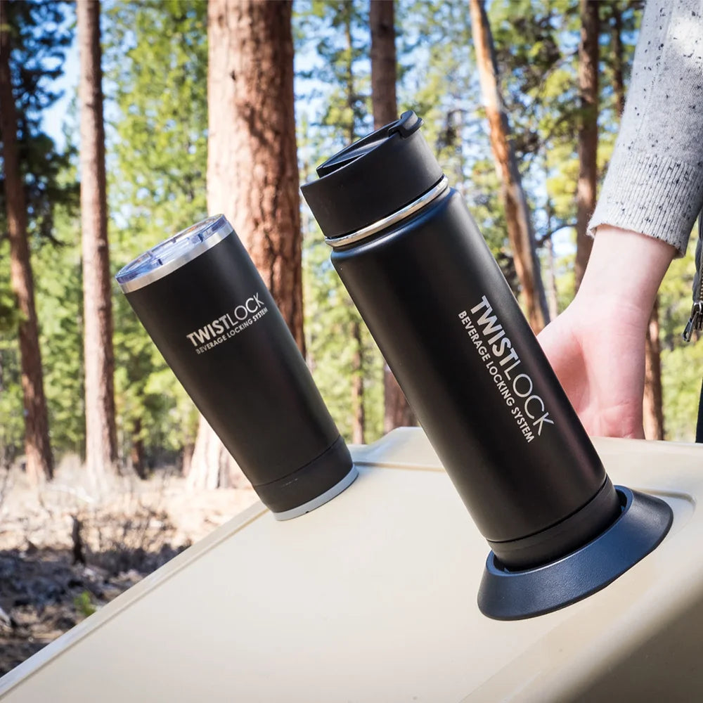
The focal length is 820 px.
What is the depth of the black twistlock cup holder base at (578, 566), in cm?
64.8
